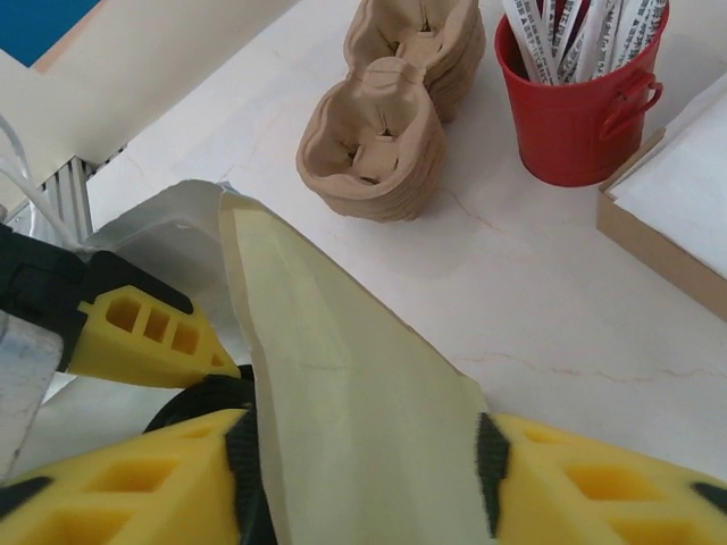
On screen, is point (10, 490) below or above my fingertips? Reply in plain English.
Point (10, 490) appears below the fingertips in the picture.
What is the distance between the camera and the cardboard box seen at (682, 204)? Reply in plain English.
The camera is 27.2 cm from the cardboard box seen at (682, 204).
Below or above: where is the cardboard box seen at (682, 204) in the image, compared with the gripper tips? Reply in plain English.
The cardboard box seen at (682, 204) appears above the gripper tips in the image.
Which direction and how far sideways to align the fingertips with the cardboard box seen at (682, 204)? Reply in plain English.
Estimate: 19.4 cm right.
